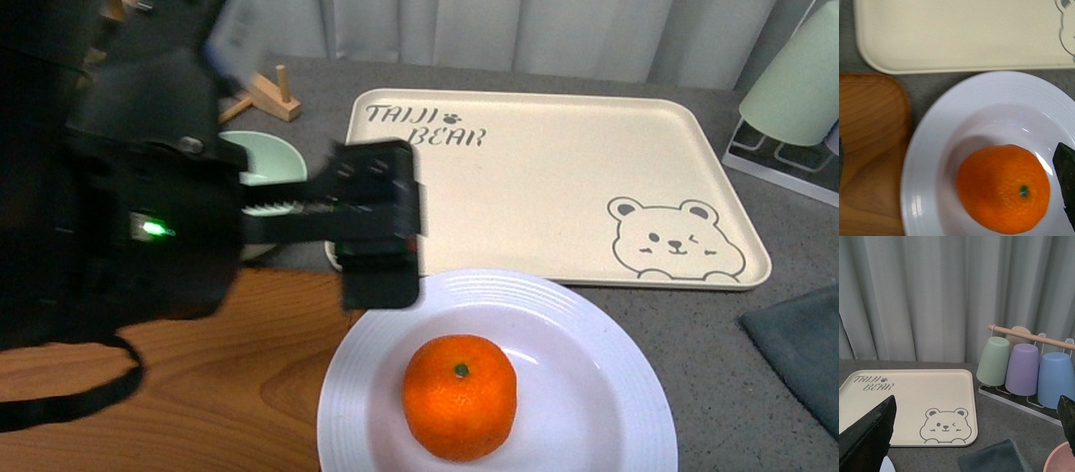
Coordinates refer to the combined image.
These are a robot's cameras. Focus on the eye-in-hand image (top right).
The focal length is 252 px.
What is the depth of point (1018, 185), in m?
0.180
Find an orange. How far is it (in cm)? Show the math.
Pixel: (1002, 187)
Edges: (1003, 146), (1003, 233)
Size in pixels = 233 - 146 = 87 px
Physical size: about 6.4 cm
Depth = focal length * physical size / size in pixels = 252 * 6.4 / 87 = 18.5 cm
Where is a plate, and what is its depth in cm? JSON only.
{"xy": [926, 171], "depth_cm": 21.0}
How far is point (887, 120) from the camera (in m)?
0.227
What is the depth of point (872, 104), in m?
0.227
